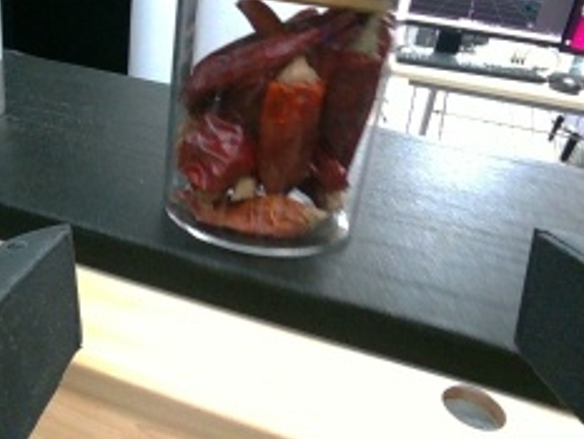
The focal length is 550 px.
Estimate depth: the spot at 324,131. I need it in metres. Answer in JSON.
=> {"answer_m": 0.151}
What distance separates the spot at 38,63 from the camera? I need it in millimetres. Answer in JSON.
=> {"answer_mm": 344}
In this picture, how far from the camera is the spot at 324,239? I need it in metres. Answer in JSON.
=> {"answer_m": 0.168}
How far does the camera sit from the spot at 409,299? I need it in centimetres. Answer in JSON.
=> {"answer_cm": 15.1}
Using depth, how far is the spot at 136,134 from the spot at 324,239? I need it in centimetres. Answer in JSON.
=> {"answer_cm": 11.9}
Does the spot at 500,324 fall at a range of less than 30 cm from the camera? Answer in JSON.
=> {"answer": true}
